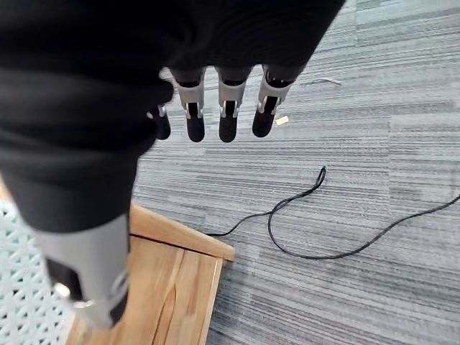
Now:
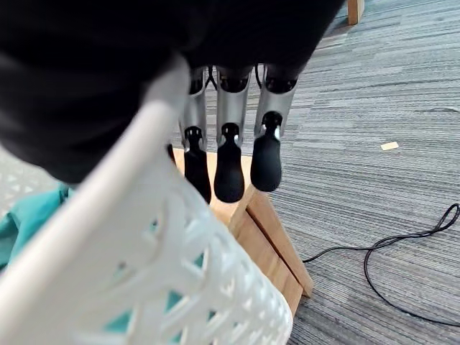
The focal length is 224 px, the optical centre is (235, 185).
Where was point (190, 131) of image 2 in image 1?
moved
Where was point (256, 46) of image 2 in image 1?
on the gripper
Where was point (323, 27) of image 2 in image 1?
on the gripper
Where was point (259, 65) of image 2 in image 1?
on the gripper
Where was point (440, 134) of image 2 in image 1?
on the gripper
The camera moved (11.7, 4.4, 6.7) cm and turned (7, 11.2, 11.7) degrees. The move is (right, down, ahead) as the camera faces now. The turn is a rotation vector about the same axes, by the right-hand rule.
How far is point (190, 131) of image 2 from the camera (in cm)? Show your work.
Match in image 1: it moved, so can't triangulate
Depth ≈ 11.6 cm
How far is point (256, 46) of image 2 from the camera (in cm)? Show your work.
Match in image 1: it moves with the camera, so can't triangulate
Depth ≈ 5.9 cm
